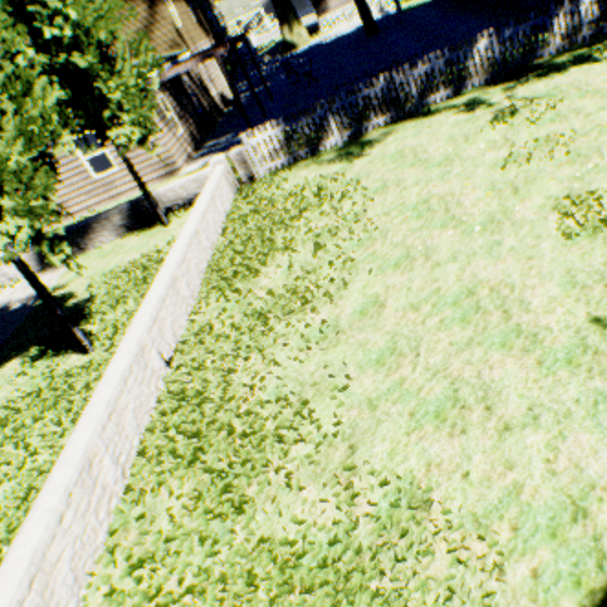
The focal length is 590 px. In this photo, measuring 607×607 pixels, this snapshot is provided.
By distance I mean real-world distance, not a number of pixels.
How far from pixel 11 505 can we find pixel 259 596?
4.78 metres

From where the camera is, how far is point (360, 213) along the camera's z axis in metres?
12.4

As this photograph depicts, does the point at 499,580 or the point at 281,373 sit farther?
the point at 281,373

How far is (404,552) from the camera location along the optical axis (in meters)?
4.68

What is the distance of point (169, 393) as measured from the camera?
907cm

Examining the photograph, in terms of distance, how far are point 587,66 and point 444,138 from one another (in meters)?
4.19

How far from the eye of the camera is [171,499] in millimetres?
6824

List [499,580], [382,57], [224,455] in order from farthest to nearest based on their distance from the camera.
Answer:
[382,57]
[224,455]
[499,580]

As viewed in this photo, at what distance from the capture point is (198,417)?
8154mm

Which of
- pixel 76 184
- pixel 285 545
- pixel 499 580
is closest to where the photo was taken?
pixel 499 580

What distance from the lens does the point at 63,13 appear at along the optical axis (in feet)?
52.7

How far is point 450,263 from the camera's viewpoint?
8.81 m

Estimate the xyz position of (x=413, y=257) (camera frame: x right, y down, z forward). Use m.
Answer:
(1.82, -0.72, 9.53)

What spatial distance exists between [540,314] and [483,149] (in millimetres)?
6890

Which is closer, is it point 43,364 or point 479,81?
point 43,364

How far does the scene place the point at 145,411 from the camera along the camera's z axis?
863cm

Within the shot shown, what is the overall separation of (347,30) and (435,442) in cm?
5143

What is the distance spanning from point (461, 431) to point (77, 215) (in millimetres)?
22930

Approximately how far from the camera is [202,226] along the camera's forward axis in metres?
14.3

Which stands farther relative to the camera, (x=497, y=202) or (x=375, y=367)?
(x=497, y=202)

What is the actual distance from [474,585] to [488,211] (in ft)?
23.1

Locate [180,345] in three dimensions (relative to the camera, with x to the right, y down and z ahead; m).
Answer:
(-1.98, 0.77, 10.31)

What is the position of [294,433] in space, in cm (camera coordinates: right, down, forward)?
(-9, 154, 685)
